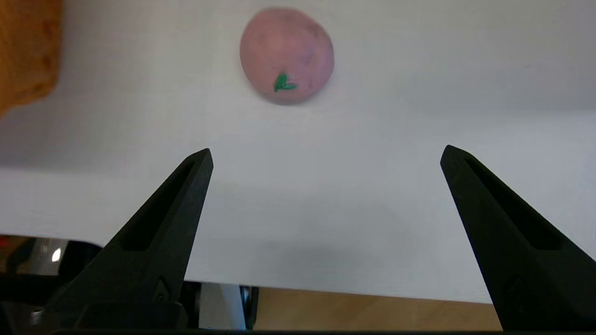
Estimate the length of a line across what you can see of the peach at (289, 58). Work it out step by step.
Physical size ≈ 7.9 cm
Opposite edges: (246, 25), (324, 86)
Size in pixels = √((324 - 246)² + (86 - 25)²) = 99 px
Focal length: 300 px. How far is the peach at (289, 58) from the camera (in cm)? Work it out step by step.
Depth = focal length · physical size / size in pixels = 300 · 7.9 / 99 = 23.9 cm
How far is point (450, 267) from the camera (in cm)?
29.5
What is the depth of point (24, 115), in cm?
25.7
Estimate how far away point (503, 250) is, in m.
0.085
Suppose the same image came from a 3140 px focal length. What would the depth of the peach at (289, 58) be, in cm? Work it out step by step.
Depth = focal length · physical size / size in pixels = 3140 · 7.9 / 99 = 250.6 cm
